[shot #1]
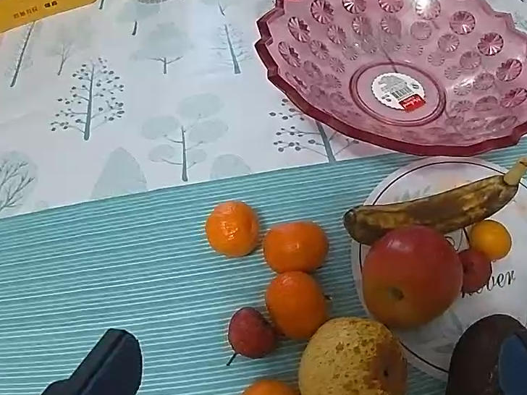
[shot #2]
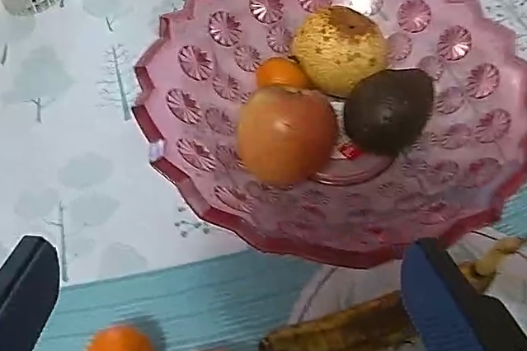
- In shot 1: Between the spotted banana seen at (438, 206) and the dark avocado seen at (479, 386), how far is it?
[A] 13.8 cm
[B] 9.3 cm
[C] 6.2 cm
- A
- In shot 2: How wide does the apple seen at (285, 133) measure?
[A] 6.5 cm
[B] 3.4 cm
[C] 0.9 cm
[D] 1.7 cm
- A
